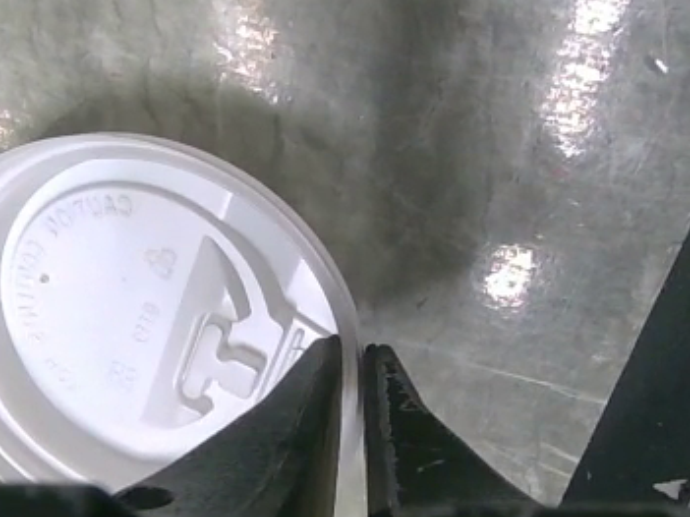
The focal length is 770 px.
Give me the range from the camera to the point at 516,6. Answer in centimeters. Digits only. 13.3
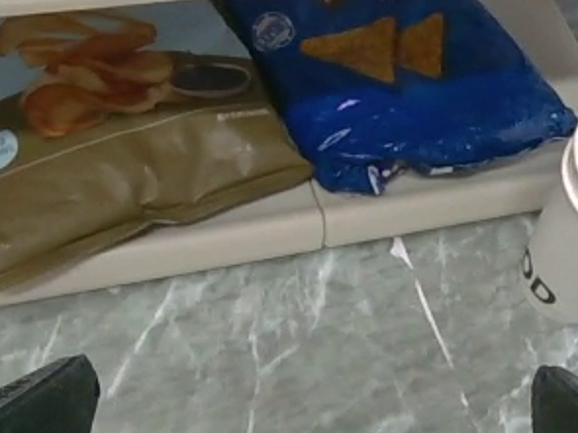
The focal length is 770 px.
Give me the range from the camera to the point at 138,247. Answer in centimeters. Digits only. 44.0
